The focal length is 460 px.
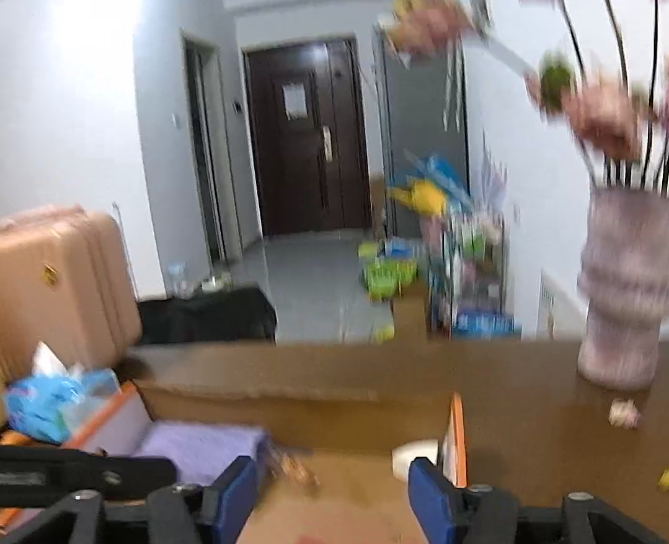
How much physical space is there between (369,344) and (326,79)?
13.939 feet

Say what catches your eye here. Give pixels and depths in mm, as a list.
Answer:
- brown wooden table (550, 456): 366 mm
- cardboard box (309, 401): 390 mm

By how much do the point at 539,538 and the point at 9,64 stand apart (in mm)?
3662

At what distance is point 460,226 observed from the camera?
189.2 cm

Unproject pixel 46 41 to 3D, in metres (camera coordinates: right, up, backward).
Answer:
(-1.878, 1.649, -2.367)

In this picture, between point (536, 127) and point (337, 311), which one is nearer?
point (536, 127)

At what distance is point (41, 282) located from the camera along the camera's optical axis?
1.704ft

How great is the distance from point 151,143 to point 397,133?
1.541 metres

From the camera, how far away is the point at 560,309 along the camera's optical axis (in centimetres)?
121.2

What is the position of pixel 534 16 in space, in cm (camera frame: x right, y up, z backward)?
(61.9, 85.0, -121.5)

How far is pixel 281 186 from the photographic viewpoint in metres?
4.693

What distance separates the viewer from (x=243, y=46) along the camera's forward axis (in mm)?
4301

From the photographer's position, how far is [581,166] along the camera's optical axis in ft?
3.426

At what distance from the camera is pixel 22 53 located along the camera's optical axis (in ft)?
7.851

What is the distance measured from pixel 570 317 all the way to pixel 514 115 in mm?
910

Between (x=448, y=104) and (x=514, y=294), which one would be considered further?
(x=448, y=104)

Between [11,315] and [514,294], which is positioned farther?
[514,294]

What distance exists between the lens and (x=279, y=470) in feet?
1.249
